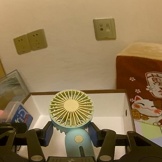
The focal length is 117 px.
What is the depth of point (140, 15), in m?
0.321
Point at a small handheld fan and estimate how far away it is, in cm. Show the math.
Pixel: (71, 108)
Opposite edges: (53, 123), (89, 122)
Apparent size = sqrt((89 - 53)^2 + (123 - 122)^2) = 36 px
Actual size ≈ 4.2 cm
Distance = focal length * actual size / apparent size = 117 * 4.2 / 36 = 13.7 cm
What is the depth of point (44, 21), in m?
0.416
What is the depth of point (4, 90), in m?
0.510
